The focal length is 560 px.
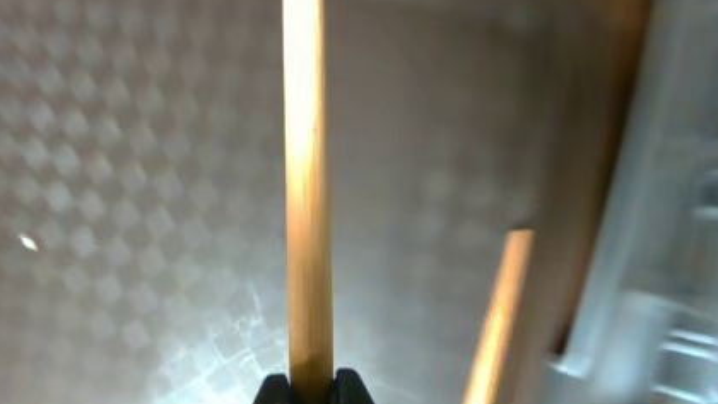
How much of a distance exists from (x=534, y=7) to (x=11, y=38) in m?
0.236

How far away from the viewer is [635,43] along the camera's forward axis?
219 millimetres

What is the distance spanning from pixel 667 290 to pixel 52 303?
261 mm

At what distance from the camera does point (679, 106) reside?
0.706ft

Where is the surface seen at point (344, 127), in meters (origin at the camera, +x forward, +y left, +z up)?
(0.233, 0.006, 0.031)

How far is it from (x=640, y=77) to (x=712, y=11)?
0.108ft

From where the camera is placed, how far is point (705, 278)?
21.1cm

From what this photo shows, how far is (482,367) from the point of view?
22.3cm

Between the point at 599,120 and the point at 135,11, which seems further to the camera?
the point at 135,11

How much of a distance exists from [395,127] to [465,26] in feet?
0.159

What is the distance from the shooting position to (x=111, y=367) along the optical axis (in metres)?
0.245

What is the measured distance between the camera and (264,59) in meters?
0.238

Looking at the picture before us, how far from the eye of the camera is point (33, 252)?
0.823ft

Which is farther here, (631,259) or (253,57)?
(253,57)

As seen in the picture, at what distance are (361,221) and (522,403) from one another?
94mm

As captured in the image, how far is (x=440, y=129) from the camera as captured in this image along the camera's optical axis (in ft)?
0.748

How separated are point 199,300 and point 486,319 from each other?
122 millimetres

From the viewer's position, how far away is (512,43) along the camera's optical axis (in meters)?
0.225

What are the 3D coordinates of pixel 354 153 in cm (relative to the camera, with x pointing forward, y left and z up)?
(23.2, 0.2, 2.0)

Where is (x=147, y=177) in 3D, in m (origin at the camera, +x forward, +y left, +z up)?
(0.244, 0.095, 0.011)
